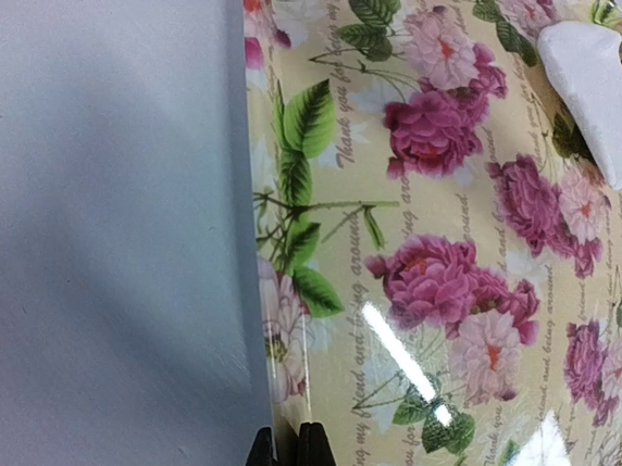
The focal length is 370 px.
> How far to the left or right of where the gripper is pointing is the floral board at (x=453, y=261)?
The left-right offset of the floral board with respect to the end effector is 0.049m right.
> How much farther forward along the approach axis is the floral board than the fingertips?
Only counting the approach direction, the floral board is forward of the fingertip plane by 0.031m.
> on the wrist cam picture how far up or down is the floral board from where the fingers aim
In the gripper's frame, the floral board sits relative to its pointing line, up or down, at 0.040m up.
